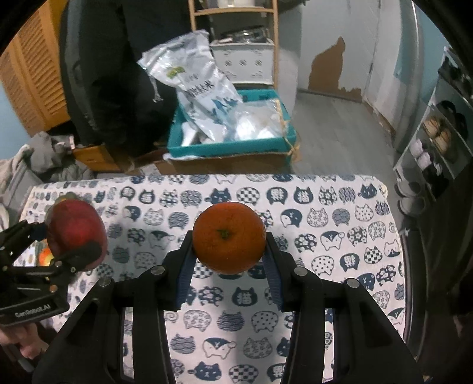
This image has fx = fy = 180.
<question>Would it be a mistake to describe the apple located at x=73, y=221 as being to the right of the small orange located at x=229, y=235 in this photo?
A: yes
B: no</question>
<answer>A</answer>
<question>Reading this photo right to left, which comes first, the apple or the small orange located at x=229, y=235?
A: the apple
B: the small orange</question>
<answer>B</answer>
